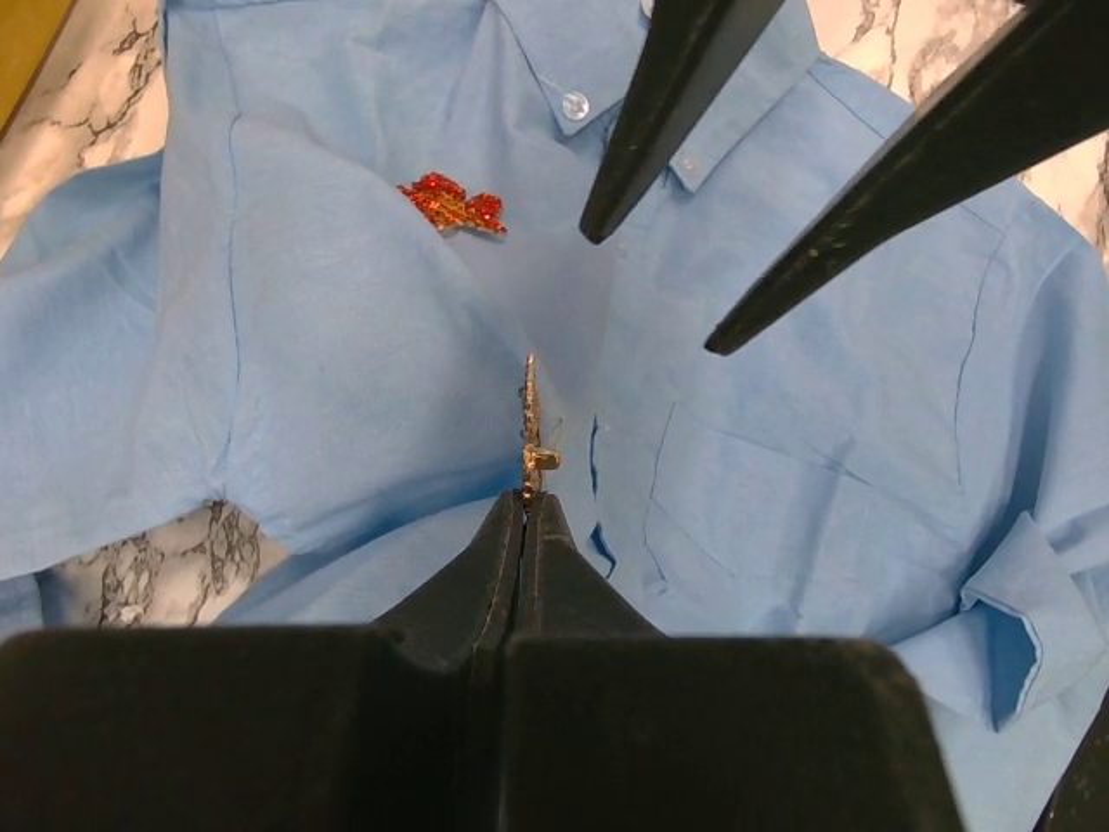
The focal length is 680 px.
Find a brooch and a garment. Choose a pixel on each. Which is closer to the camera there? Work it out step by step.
Brooch: at (437, 195), depth ≈ 28.6 cm
Garment: at (239, 325), depth ≈ 21.4 cm
Depths: 21.4 < 28.6
Answer: garment
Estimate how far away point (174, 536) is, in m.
0.270
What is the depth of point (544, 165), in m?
0.308
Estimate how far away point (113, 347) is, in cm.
25.8
